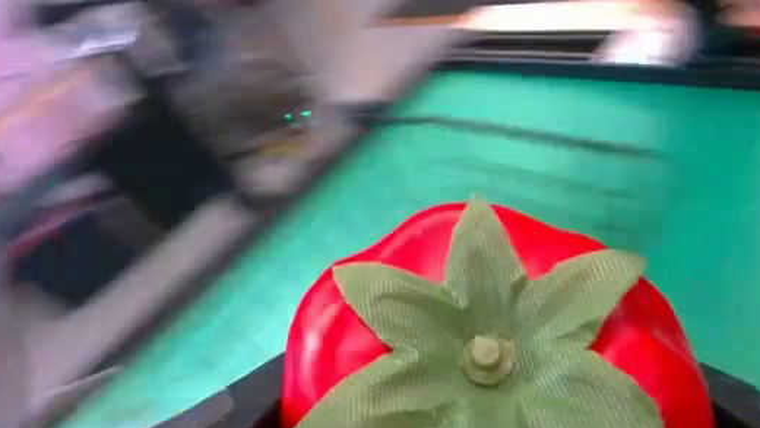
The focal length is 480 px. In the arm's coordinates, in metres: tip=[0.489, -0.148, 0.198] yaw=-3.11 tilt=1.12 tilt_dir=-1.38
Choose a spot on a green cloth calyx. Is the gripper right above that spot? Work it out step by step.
Green cloth calyx: at (491, 384)
Where the gripper would land: (476, 349)
Error right in the picture ≈ 0.008 m
Error up in the picture ≈ -0.028 m
Picture right, in the arm's axes = (cos(yaw), sin(yaw)) = (cos(-3.11), sin(-3.11)) = (-1.000, -0.032)
Picture up, in the arm's axes = (-sin(yaw), cos(yaw)) = (0.032, -1.000)
Move = error right × picture right + error up × picture up = 0.008 × (-1.000, -0.032) + (-0.028) × (0.032, -1.000) = (-0.009, 0.028) m
Target = tip + move = (0.489, -0.148) + (-0.009, 0.028) = (0.480, -0.120) m
Distance to move = √((-0.009)² + 0.028²) = 0.029 m
Lined up (within 0.02 m)? 0.029 ≥ 0.02, so no
